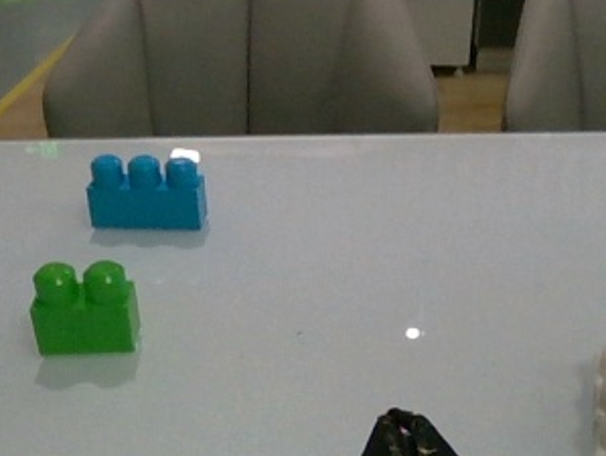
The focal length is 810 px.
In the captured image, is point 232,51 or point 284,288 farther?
point 232,51

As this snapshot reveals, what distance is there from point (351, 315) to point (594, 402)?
0.579 ft

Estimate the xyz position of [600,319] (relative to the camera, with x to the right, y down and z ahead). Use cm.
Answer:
(21.2, 6.5, 57.2)

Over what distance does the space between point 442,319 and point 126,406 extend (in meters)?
0.227

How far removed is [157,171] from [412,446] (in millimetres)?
606

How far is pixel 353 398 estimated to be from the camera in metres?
0.500

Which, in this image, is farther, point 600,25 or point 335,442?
point 600,25

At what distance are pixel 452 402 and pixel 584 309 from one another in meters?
0.149

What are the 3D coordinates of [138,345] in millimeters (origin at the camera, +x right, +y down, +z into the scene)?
(-112, 80, 550)

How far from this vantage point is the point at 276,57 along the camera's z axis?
3.240 feet

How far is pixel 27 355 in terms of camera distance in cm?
54.1

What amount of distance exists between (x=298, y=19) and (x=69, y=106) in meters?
0.301

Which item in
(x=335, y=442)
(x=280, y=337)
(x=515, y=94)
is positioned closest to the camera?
(x=335, y=442)

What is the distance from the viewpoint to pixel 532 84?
0.946m

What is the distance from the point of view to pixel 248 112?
3.335 feet

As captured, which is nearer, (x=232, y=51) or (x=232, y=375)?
(x=232, y=375)

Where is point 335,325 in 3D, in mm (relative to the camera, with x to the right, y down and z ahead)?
(23, 69, 572)

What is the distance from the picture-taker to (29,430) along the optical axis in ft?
1.570

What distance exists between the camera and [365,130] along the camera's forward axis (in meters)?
0.966

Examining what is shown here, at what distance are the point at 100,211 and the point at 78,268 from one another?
0.227ft

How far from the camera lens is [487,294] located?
0.602 meters

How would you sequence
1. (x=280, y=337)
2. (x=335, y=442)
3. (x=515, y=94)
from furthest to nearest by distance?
1. (x=515, y=94)
2. (x=280, y=337)
3. (x=335, y=442)

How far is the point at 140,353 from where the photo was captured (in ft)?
1.776
